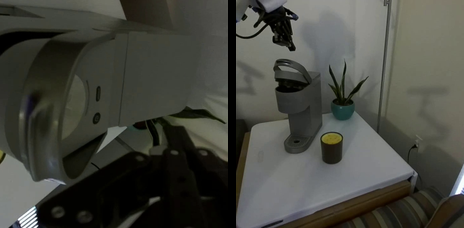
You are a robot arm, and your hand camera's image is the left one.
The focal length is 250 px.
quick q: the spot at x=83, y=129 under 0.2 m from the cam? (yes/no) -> No
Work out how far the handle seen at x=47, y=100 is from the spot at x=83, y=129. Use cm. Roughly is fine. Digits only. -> 9
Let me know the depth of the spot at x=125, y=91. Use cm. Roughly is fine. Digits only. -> 28
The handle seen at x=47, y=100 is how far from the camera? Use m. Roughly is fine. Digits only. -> 0.17
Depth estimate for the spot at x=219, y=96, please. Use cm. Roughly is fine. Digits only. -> 82
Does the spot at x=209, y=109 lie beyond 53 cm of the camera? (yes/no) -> Yes
